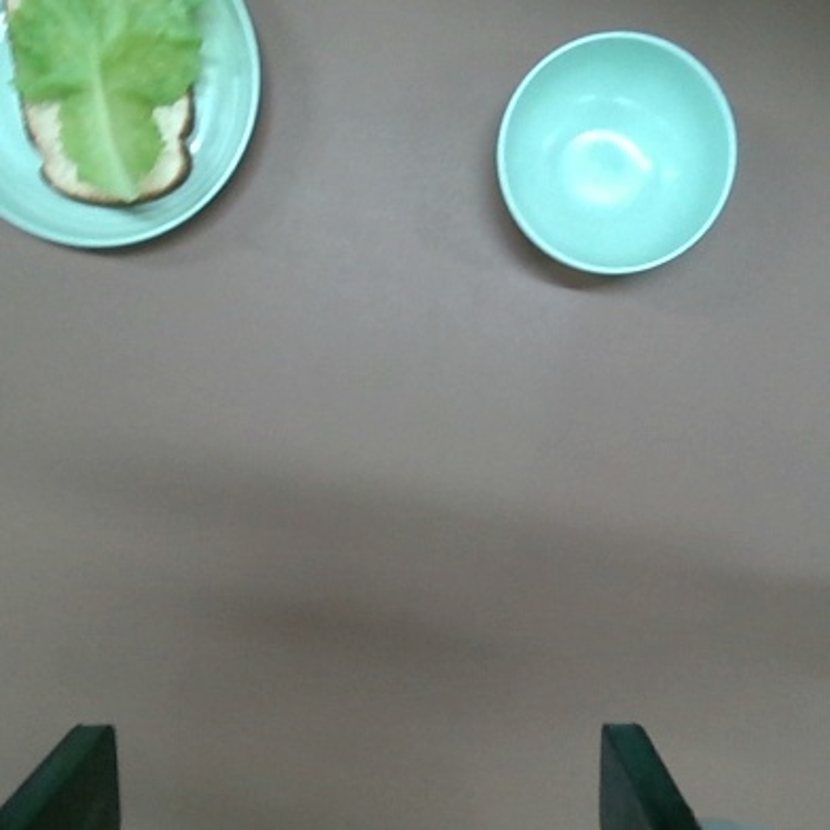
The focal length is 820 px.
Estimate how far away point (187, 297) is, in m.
0.520
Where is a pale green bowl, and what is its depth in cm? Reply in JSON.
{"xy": [615, 149], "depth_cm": 49.9}
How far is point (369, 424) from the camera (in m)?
0.529
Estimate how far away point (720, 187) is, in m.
0.471
